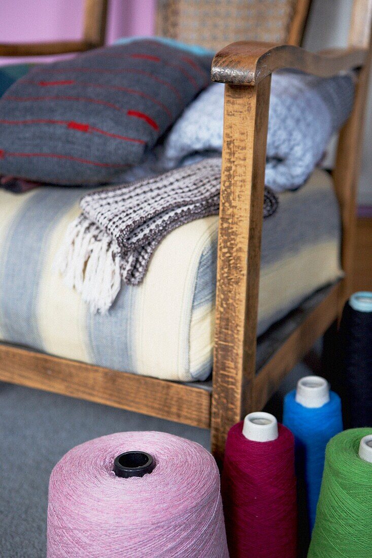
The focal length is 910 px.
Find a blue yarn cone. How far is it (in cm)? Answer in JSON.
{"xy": [311, 441], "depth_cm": 159.7}
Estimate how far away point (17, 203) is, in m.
1.761
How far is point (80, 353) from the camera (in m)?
1.655
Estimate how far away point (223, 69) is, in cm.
136.5
